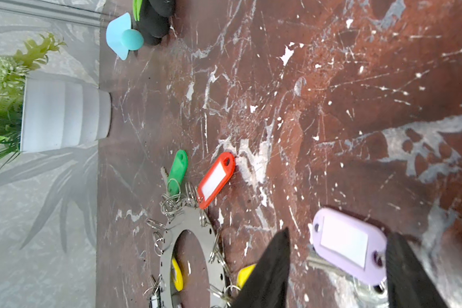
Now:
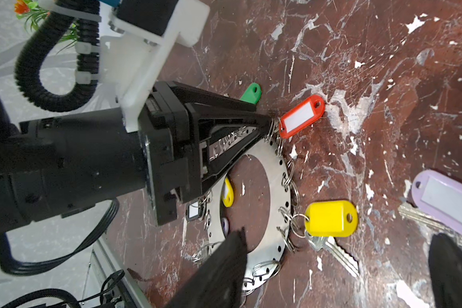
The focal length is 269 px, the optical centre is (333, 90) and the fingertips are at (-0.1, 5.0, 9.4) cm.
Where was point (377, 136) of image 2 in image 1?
[279, 182]
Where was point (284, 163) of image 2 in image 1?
[213, 231]
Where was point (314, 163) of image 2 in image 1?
[237, 224]
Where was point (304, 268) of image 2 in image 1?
out of view
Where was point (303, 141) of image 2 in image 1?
[226, 202]
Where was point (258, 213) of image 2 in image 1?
[204, 291]
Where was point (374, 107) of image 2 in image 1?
[272, 150]
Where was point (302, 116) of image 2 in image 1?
[216, 178]
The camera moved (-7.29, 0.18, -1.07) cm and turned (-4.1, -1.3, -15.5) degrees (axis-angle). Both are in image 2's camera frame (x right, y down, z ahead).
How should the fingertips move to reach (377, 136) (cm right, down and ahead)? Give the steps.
In image 1: (279, 182)
Lens distortion: small
Corrected for the turn = (279, 182) rotated by (4.1, 1.3, 15.5) degrees = (267, 144)
Parallax in x = 267 − 377 = -110 px
Pixels from centre = 267 − 333 = -66 px
Depth = (focal length × move right − pixels from centre × move ahead) ÷ parallax = (269 × (-7.29) − (-66) × (-1.07)) ÷ (-110) = (-1961.01 − 70.62) ÷ (-110) = -2031.63 ÷ (-110) = 18.5 cm
Right of the camera ≈ 3.0 cm
Down from the camera ≈ 3.0 cm
Offset = (right, down, depth) − fingertips = (3.0, 3.0, 18.5) − (-0.1, 5.0, 9.4) = (3.1, -2.0, 9.1) cm
If I closed now, would that point be between the fingertips? no
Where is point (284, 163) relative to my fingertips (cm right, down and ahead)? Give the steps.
In image 1: (213, 231)
Lens distortion: small
Corrected for the turn = (213, 231) rotated by (4.1, 1.3, 15.5) degrees = (194, 172)
Parallax in x = 194 − 284 = -90 px
Pixels from centre = 194 − 333 = -139 px
Depth = (focal length × move right − pixels from centre × move ahead) ÷ parallax = (269 × (-7.29) − (-139) × (-1.07)) ÷ (-90) = (-1961.01 − 148.73) ÷ (-90) = -2109.74 ÷ (-90) = 23.4 cm
Right of the camera ≈ -4.3 cm
Down from the camera ≈ 5.9 cm
Offset = (right, down, depth) − fingertips = (-4.3, 5.9, 23.4) − (-0.1, 5.0, 9.4) = (-4.2, 0.9, 14.0) cm
If I closed now, would that point be between the fingertips? no
